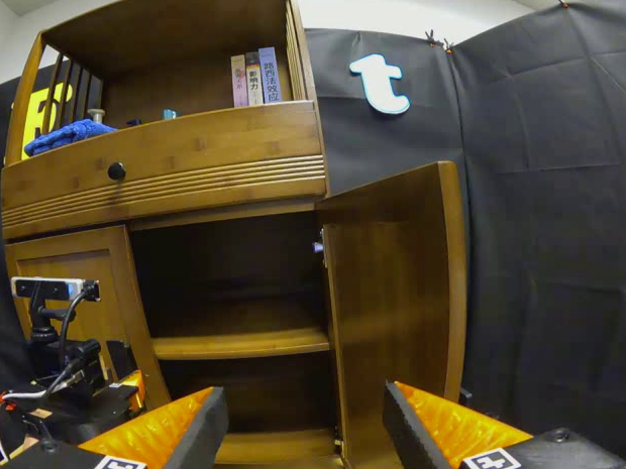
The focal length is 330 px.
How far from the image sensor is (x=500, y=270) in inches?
36.33

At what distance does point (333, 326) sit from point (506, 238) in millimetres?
781

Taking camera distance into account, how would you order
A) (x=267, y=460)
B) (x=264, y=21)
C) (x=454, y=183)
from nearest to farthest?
(x=454, y=183)
(x=267, y=460)
(x=264, y=21)

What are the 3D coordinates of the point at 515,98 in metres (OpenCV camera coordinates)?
(0.651, -0.498, 0.798)

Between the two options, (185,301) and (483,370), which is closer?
(185,301)

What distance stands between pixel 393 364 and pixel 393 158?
2.878 feet

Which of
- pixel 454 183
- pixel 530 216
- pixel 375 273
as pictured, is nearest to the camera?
pixel 454 183

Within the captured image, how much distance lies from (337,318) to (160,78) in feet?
2.712

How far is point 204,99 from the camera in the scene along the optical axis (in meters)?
0.739

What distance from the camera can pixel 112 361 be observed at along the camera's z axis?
14.32 inches

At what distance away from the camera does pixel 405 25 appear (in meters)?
1.011

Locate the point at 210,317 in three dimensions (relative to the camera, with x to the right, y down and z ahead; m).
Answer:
(-0.204, 0.188, 0.601)

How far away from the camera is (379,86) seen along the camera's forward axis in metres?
0.965

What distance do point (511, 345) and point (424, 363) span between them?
3.153 ft

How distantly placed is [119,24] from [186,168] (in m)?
0.521

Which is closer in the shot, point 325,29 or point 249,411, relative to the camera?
point 249,411

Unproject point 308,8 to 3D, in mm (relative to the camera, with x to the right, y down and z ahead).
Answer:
(-4, -1001, 965)

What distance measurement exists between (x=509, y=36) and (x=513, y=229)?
75.6 centimetres

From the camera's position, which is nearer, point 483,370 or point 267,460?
point 267,460

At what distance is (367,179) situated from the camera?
3.190 ft

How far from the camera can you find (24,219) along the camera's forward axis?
14.44 inches

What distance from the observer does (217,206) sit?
40.1cm

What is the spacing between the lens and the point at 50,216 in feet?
1.228
